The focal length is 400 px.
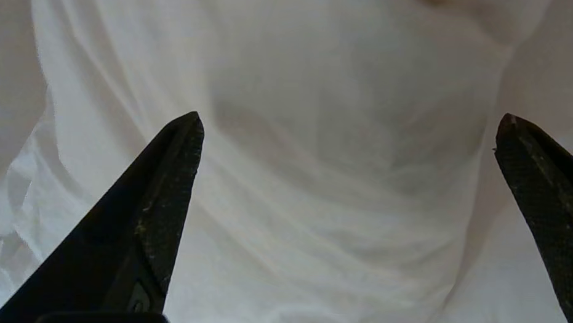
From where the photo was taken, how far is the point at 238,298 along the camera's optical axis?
29.2cm

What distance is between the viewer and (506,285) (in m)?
0.230

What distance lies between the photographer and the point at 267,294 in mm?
278

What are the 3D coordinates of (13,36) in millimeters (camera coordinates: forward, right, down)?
(485, -318, -147)

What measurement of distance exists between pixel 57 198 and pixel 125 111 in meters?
0.217

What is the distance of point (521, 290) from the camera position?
224 mm

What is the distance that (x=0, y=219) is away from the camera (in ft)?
1.710

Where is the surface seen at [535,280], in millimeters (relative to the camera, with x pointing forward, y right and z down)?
(219, 143, 69)

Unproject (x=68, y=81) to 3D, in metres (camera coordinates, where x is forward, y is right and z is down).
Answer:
(0.269, -0.141, -0.053)

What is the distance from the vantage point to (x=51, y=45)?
0.876 ft

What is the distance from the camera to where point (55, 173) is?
1.293 feet

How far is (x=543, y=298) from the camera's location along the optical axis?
0.707 ft

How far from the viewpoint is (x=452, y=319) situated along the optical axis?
0.842 feet
